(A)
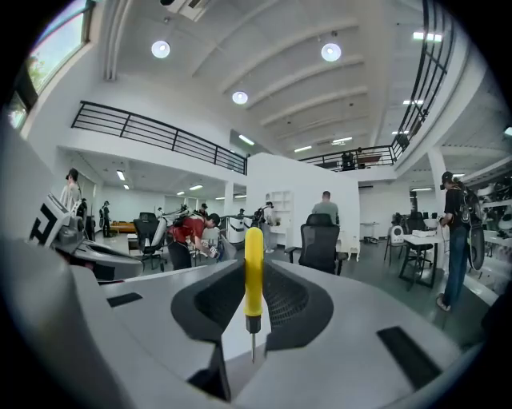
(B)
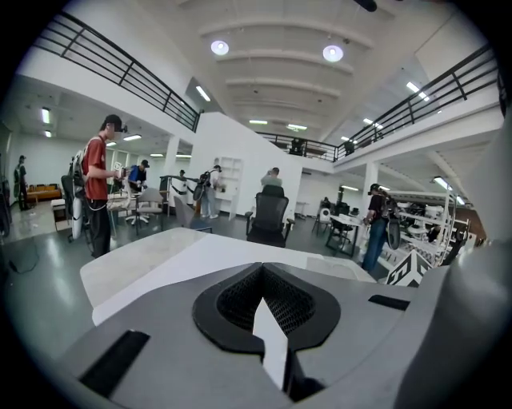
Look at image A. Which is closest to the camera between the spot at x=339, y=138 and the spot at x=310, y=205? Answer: The spot at x=310, y=205.
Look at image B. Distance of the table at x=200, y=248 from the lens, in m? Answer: 0.53 m.
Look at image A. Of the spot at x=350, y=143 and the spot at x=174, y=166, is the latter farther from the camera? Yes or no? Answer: No.
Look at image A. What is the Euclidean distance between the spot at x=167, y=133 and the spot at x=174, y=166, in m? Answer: 1.05 m.
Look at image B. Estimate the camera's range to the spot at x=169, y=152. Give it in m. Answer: 3.00 m.
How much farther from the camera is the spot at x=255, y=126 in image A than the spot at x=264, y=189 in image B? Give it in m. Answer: 3.46 m.
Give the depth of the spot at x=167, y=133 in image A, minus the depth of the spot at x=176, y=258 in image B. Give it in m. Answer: 2.27 m.
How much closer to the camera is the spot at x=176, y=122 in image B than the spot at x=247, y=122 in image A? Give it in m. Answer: 2.18 m.
